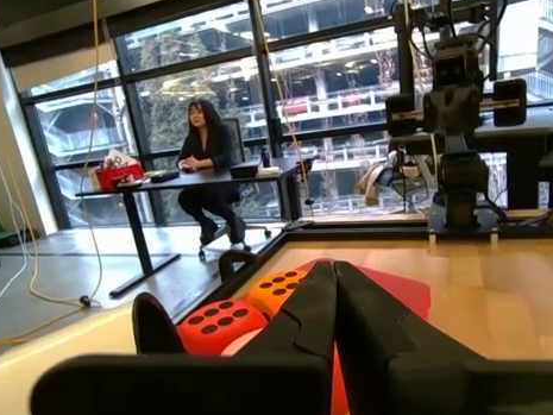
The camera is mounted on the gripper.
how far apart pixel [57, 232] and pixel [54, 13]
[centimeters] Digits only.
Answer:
222.4
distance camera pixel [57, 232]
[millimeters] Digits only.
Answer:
4322
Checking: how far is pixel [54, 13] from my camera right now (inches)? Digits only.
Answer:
132.2
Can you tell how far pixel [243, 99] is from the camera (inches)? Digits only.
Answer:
124.5
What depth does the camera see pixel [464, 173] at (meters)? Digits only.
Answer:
0.640
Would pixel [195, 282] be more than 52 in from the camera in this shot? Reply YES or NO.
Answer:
YES.
